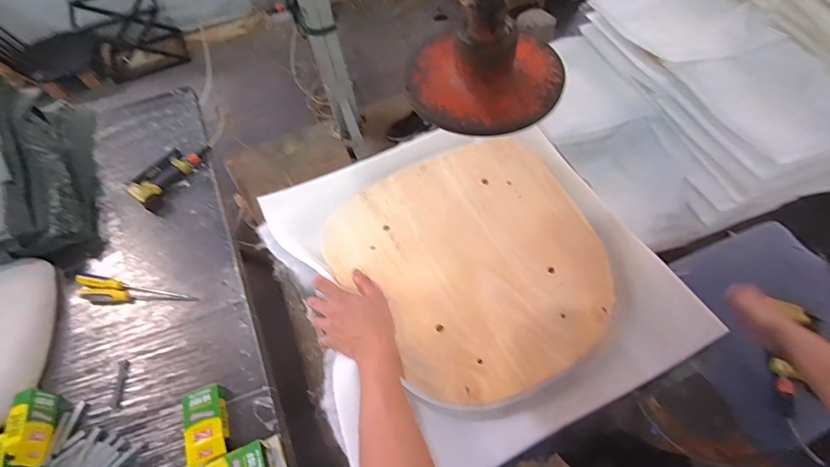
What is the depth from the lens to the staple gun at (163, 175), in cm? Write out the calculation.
Edges: (209, 145), (147, 210)
Real size across the view ≈ 27.0 cm
Size in the image = √((209 − 147)² + (210 − 145)²) = 90 px
Focal length ≈ 390 px
Depth = focal length × real size / size in the image = 390 × 27.0 / 90 = 117.0 cm
